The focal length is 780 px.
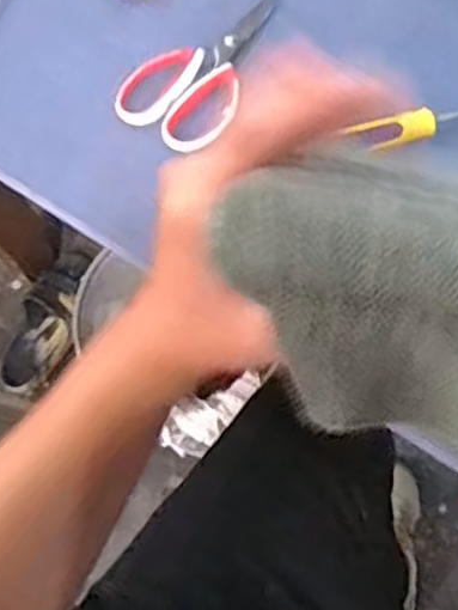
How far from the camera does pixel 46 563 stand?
1.321 feet

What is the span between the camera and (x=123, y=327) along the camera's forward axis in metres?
0.37

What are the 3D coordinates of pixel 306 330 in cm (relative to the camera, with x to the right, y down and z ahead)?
(2.5, 0.8, 24.6)

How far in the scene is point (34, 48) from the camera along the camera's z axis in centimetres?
77.0

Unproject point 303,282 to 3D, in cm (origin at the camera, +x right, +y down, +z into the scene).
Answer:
(2.3, -0.7, 23.6)

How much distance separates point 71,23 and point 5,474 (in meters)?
0.52

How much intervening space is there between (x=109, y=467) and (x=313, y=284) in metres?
0.19

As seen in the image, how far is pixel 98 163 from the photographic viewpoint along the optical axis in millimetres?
781

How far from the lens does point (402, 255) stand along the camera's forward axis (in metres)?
0.23

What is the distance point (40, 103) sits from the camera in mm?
768

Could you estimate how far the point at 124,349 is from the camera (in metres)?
0.37

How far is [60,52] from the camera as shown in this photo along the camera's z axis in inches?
30.21

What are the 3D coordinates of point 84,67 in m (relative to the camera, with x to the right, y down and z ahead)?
(-0.136, -0.231, 0.765)

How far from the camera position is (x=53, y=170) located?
30.46 inches
